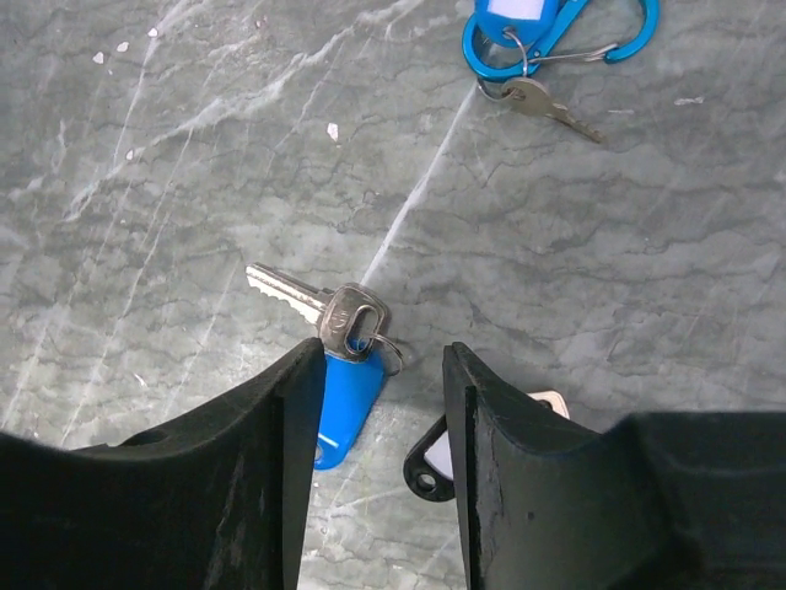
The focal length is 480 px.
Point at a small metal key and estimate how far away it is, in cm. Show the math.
Pixel: (528, 95)
Edges: (503, 84), (602, 134)
Apparent span = sqrt((602 - 503)**2 + (134 - 84)**2) = 111 px
Actual span ~ 3.2 cm
Depth = focal length * actual span / apparent span = 480 * 3.2 / 111 = 13.8 cm
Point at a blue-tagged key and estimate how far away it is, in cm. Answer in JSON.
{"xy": [345, 312], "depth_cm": 16.2}
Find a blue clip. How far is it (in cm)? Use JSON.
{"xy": [475, 42], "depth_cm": 13.8}
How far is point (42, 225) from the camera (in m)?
0.189
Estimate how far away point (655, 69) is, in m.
0.132
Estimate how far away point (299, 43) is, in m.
0.154
